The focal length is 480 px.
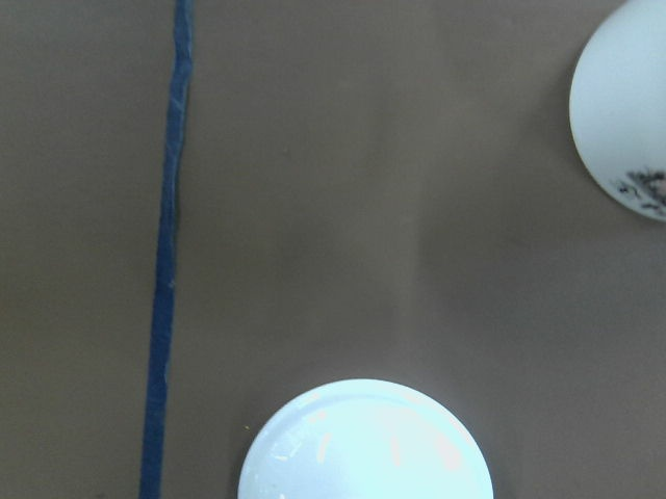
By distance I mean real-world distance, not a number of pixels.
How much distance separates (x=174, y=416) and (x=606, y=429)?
7.52 inches

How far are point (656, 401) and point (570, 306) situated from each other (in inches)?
2.20

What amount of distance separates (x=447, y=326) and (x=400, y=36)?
0.412ft

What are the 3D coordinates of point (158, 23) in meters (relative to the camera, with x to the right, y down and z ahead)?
(-0.076, -0.100, 0.210)

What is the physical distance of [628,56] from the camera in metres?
0.16

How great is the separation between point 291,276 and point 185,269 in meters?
0.05

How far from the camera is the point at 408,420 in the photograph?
20.7 centimetres

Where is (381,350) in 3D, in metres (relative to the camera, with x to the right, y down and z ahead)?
(0.021, 0.043, 0.213)

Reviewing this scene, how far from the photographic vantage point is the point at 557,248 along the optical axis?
20.6 cm

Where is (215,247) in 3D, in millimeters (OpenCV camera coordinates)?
(-52, -2, 214)

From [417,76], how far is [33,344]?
0.689 feet

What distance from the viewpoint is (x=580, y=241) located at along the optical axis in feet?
0.67

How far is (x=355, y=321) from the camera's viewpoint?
213 millimetres

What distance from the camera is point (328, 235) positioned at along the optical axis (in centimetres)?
21.1

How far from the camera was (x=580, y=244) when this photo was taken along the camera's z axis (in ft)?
0.67

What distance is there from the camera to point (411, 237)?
0.21 metres

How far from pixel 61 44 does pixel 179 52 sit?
5.3 cm

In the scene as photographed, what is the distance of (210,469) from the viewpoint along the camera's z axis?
22.0 centimetres
